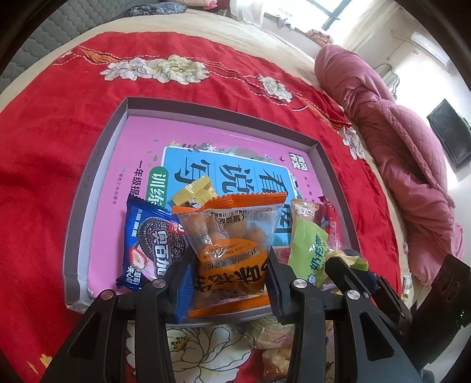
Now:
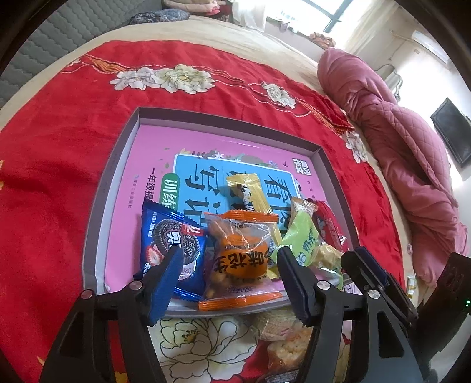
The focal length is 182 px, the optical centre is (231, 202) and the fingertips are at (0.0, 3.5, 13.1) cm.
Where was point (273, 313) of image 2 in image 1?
[269, 319]
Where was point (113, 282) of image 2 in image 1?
[96, 286]
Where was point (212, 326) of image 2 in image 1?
[203, 333]
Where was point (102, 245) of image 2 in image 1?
[85, 245]
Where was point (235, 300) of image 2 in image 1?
[226, 306]
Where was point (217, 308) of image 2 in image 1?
[207, 314]
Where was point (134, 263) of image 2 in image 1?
[118, 265]
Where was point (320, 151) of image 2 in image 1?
[317, 146]
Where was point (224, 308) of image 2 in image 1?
[214, 315]
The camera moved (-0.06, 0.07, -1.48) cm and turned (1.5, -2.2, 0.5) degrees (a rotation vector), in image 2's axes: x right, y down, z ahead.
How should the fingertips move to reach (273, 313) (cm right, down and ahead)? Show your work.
Match in image 1: (269, 319)
Lens distortion: too large to triangulate
Depth by eye ≈ 13.0 cm
Right of the camera ≈ 3.5 cm
Down from the camera ≈ 9.3 cm
Offset = (right, down, depth) − fingertips = (3.5, 9.3, 13.0) − (0.0, 3.5, 13.1) = (3.5, 5.8, -0.1) cm
Would closing now pinch that exact spot? no
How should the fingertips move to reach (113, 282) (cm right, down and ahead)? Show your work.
Match in image 1: (96, 286)
Lens distortion: too large to triangulate
Depth by eye ≈ 11.7 cm
Right of the camera ≈ -9.8 cm
Down from the camera ≈ 6.6 cm
Offset = (right, down, depth) − fingertips = (-9.8, 6.6, 11.7) − (0.0, 3.5, 13.1) = (-9.8, 3.1, -1.4) cm
Would closing now pinch that exact spot? no
